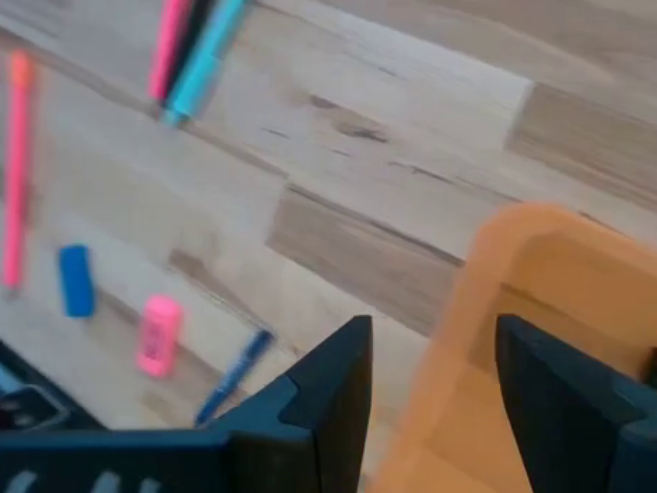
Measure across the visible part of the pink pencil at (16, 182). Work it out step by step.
Real size ≈ 17.7 cm
Edge pixels: (12, 290), (22, 51)
Apparent size = √((22 − 12)² + (290 − 51)²) = 239 px
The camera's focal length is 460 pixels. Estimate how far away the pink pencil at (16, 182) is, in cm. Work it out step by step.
Depth = focal length × real size / apparent size = 460 × 17.7 / 239 = 34.1 cm
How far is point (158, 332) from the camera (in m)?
0.293
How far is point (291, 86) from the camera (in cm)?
25.0
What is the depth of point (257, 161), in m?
0.262
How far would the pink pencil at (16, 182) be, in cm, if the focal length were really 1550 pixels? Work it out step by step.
Depth = focal length × real size / apparent size = 1550 × 17.7 / 239 = 114.8 cm
